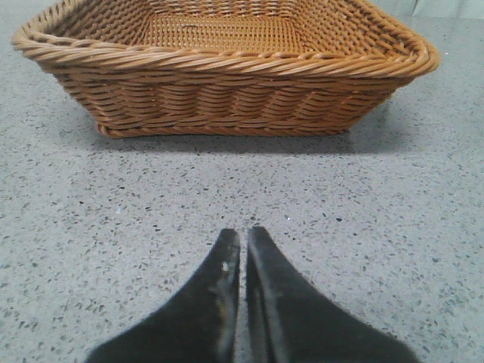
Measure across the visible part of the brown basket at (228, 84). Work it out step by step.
Physical size ≈ 21.0 cm
Edge pixels: (41, 68), (435, 68)
Size in the image = 435 - 41 = 394 px
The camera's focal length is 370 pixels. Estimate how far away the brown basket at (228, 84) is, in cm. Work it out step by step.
Distance = focal length × physical size / size in the image = 370 × 21.0 / 394 = 19.7 cm
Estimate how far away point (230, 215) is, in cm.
19.0
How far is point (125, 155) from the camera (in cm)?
22.7
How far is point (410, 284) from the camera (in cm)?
16.2
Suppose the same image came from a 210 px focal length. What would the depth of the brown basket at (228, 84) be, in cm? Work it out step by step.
Distance = focal length × physical size / size in the image = 210 × 21.0 / 394 = 11.2 cm
